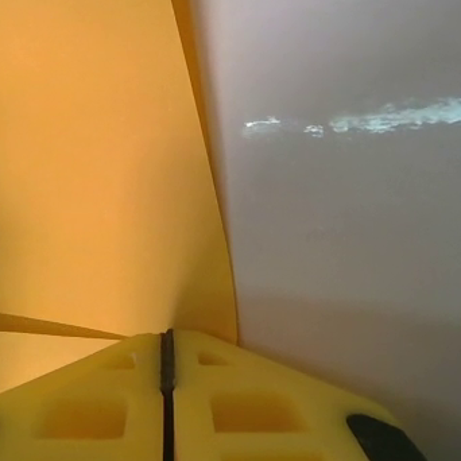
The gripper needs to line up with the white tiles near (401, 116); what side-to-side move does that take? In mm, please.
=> 28 mm to the right.
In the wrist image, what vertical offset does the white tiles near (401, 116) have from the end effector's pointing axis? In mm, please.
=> 48 mm up.
